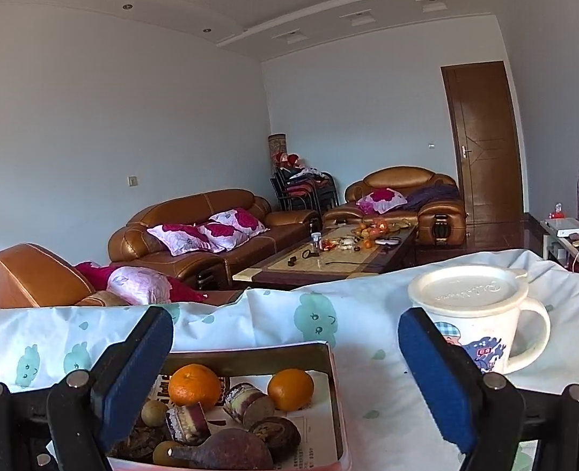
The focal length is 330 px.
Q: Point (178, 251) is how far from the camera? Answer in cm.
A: Estimated at 235.0 centimeters.
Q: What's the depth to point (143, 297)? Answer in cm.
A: Close to 130.6 centimeters.
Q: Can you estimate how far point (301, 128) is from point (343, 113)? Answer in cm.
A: Looks like 67.2 centimeters.
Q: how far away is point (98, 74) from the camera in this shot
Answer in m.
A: Its depth is about 2.378 meters.
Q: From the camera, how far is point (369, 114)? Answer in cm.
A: That's 416.9 centimeters.
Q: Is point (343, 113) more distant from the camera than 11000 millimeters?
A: no
